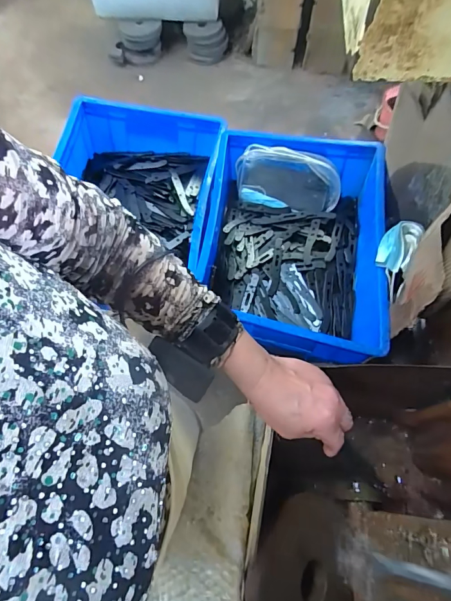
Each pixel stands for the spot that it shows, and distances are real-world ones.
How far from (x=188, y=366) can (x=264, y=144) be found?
545mm

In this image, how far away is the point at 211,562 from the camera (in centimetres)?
43.7

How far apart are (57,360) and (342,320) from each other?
575mm

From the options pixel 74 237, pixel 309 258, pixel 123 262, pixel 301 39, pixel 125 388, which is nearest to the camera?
pixel 125 388

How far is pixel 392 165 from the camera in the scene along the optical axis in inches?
26.39

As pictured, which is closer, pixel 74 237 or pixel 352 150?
pixel 74 237

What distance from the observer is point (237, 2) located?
209.7cm

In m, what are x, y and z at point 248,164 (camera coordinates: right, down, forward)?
(0.044, -0.261, 0.749)

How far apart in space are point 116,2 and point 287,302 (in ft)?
6.14

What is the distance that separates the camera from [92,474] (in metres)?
0.17

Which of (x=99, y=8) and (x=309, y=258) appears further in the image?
(x=99, y=8)

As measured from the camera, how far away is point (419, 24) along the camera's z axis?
0.34m

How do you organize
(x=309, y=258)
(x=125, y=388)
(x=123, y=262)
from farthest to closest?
(x=309, y=258) > (x=123, y=262) > (x=125, y=388)

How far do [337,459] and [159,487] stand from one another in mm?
398

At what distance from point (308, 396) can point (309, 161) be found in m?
0.52

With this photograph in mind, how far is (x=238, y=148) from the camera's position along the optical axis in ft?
2.53

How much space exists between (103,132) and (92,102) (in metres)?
0.07

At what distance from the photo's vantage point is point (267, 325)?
0.55 m

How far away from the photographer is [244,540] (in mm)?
440

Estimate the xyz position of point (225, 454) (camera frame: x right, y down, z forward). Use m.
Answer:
(0.000, 0.228, 0.529)

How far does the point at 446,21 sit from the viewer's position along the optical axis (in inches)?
13.44

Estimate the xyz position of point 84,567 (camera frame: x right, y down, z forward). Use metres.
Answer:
(-0.065, 0.123, 0.158)

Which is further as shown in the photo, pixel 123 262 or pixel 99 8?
pixel 99 8
